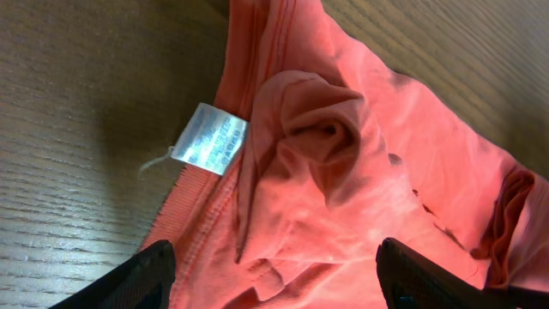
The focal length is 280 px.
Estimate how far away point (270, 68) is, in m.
0.15
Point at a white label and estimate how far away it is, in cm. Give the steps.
Location: (210, 141)
Edge pixels: (198, 165), (225, 112)
Apparent size = sqrt((225 - 198)^2 + (165 - 112)^2) = 59 px
True size: about 3.1 cm
Distance from the camera = focal length * true size / apparent size = 280 * 3.1 / 59 = 14.7 cm
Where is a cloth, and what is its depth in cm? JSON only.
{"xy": [341, 192], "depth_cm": 15.0}
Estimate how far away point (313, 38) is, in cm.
15.7
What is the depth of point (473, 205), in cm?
25.9
